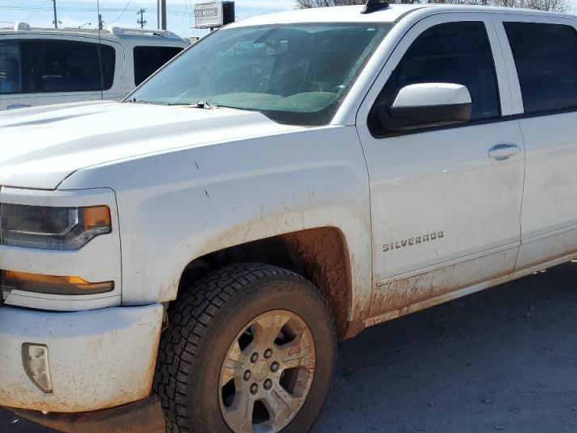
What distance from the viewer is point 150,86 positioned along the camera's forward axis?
186 inches

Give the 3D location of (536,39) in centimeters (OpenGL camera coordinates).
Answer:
(145, 103, -483)

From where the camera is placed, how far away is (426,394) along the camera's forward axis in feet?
14.1

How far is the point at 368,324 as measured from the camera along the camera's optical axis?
3.96 metres

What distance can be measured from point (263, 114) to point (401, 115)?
0.62 meters

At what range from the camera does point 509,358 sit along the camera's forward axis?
15.8 feet

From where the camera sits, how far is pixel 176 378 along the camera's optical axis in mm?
3118

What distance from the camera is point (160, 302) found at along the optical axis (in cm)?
301

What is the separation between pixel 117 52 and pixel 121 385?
21.9 ft

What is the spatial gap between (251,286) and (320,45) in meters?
1.48

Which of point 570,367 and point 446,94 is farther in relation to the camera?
point 570,367

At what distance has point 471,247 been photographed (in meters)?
4.21

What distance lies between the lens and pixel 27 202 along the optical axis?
2876 mm

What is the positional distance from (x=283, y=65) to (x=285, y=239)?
0.99 meters

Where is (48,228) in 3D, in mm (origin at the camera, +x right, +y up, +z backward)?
(-838, -42, -2887)

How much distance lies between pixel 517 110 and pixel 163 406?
2.54 m

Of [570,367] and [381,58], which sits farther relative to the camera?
[570,367]

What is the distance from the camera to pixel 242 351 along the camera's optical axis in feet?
11.0

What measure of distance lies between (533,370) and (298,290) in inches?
73.8

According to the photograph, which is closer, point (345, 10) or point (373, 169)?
point (373, 169)

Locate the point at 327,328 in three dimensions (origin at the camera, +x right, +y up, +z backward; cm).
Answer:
(17, -49, -359)

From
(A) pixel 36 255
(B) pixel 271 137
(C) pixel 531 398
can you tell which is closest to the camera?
(A) pixel 36 255

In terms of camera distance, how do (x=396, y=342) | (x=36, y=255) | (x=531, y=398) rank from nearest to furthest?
(x=36, y=255) < (x=531, y=398) < (x=396, y=342)
